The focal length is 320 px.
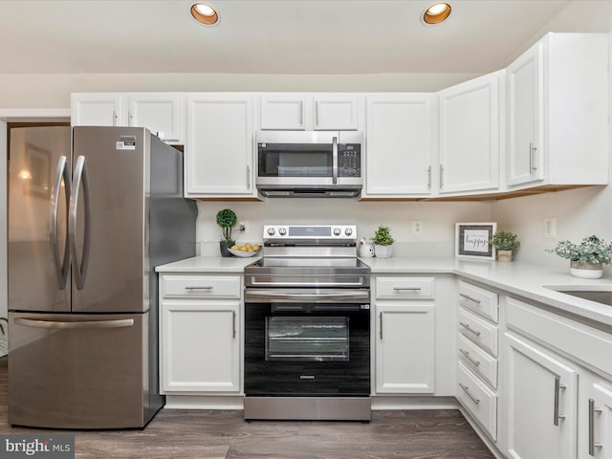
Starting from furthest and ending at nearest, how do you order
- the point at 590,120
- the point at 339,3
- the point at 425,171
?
1. the point at 425,171
2. the point at 339,3
3. the point at 590,120

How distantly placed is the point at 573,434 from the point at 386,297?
1.04 m

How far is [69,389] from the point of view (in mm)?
1816

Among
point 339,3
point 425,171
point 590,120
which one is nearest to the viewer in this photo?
point 590,120

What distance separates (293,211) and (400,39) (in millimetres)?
1488

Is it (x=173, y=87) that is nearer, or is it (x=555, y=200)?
(x=555, y=200)

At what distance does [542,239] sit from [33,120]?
407 centimetres

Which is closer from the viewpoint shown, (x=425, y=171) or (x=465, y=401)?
(x=465, y=401)

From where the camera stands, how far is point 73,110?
238 centimetres

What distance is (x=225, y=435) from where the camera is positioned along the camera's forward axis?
1821mm

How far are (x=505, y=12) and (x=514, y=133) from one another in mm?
832

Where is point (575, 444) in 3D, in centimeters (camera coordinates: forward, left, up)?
(107, -90, -72)

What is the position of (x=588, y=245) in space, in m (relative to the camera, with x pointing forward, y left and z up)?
(1.53, -1.35, -0.08)

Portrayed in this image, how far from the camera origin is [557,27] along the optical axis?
1982 millimetres

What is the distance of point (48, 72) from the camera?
267cm

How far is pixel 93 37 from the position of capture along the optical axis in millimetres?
2256

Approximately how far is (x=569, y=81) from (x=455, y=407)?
198 cm

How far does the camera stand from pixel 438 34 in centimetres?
222

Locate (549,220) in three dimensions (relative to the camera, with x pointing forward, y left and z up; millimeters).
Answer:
(2018, -1534, 57)

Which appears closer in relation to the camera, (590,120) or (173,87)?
(590,120)

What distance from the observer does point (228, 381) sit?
201 cm

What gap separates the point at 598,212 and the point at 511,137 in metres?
0.59

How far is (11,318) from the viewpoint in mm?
1830
